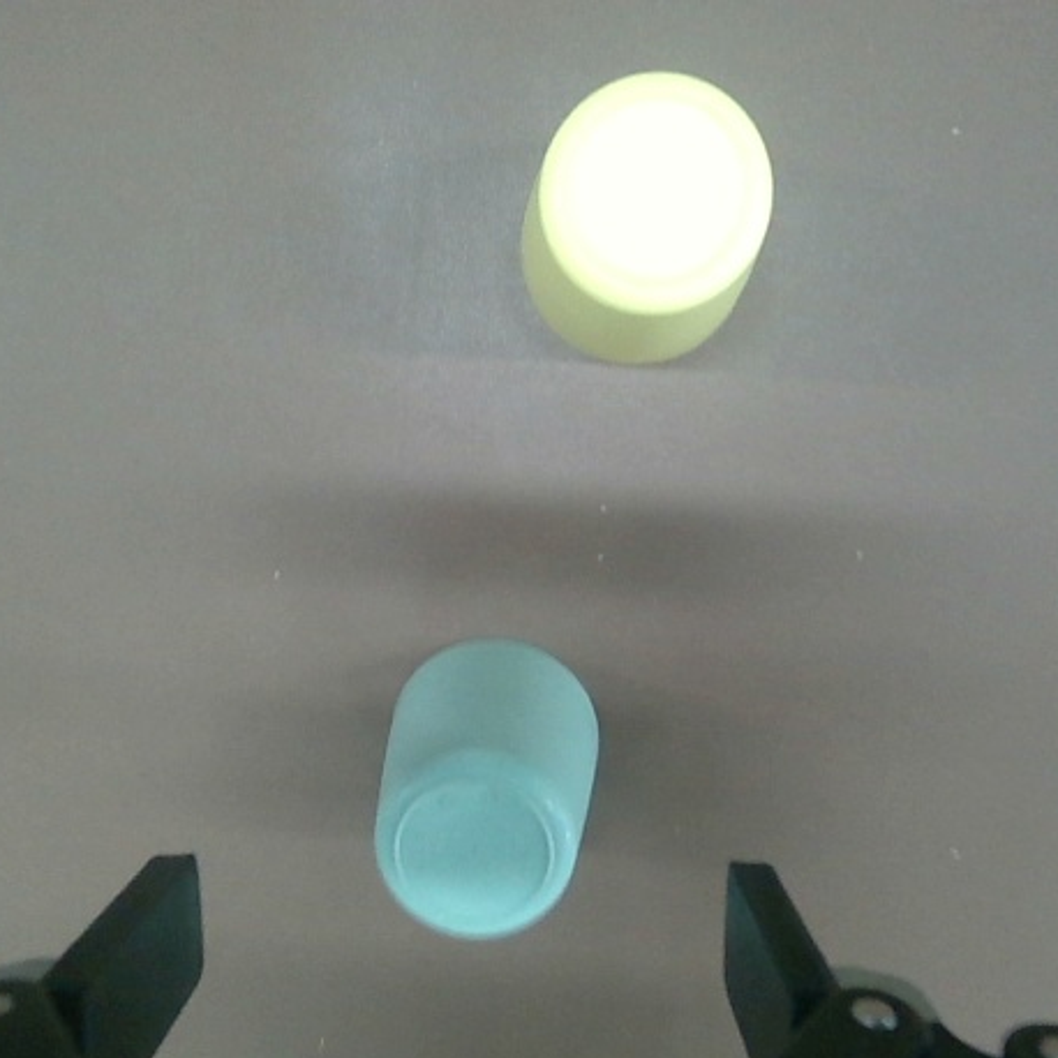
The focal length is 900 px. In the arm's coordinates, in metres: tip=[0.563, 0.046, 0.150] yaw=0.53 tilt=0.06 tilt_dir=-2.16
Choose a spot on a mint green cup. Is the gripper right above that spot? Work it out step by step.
Mint green cup: pixel (481, 798)
Spot straight below the gripper: (509, 710)
Gap right in the image ≈ -0.006 m
Gap up in the image ≈ -0.015 m
Image right, in the arm's axes = (cos(yaw), sin(yaw)) = (cos(0.53), sin(0.53)) = (0.863, 0.506)
Image up, in the arm's axes = (-sin(yaw), cos(yaw)) = (-0.506, 0.863)
Move = gap right × image right + gap up × image up = -0.006 × (0.863, 0.506) + (-0.015) × (-0.506, 0.863) = (0.002, -0.016) m
Goal = tip + move = (0.563, 0.046) + (0.002, -0.016) = (0.565, 0.030) m
Length of the move = √(0.002² + (-0.016)²) = 0.016 m
Lined up (within 0.02 m)? 0.016 < 0.02, so yes
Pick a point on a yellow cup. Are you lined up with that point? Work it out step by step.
Yellow cup: pixel (645, 213)
Spot straight below the gripper: (509, 710)
Gap right in the image ≈ 0.037 m
Gap up in the image ≈ 0.134 m
Image right, in the arm's axes = (cos(yaw), sin(yaw)) = (cos(0.53), sin(0.53)) = (0.863, 0.506)
Image up, in the arm's axes = (-sin(yaw), cos(yaw)) = (-0.506, 0.863)
Move = gap right × image right + gap up × image up = 0.037 × (0.863, 0.506) + 0.134 × (-0.506, 0.863) = (-0.036, 0.134) m
Goal = tip + move = (0.563, 0.046) + (-0.036, 0.134) = (0.527, 0.180) m
Length of the move = √((-0.036)² + 0.134²) = 0.139 m
Lined up (within 0.02 m)? 0.139 ≥ 0.02, so no
